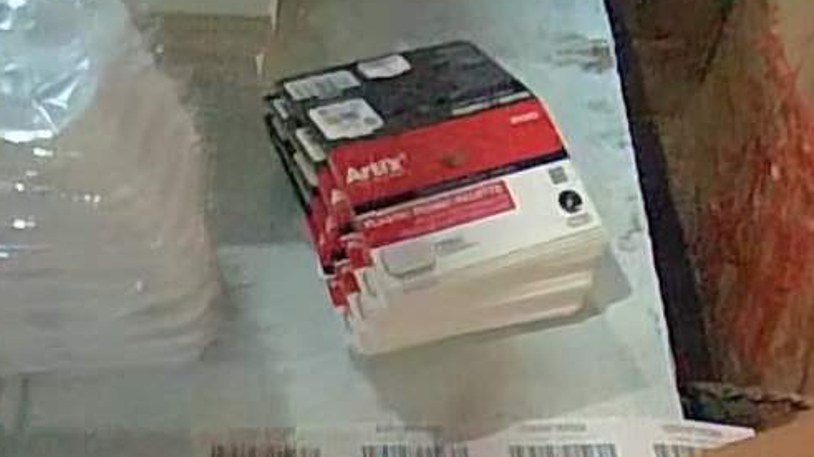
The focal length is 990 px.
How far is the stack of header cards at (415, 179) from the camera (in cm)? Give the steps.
Endpoints: (400, 51), (477, 335)
Physical size ≈ 13.2 cm
Apparent size = √((477 − 400)² + (335 − 51)²) = 294 px
Depth = focal length × physical size / apparent size = 990 × 13.2 / 294 = 44.4 cm
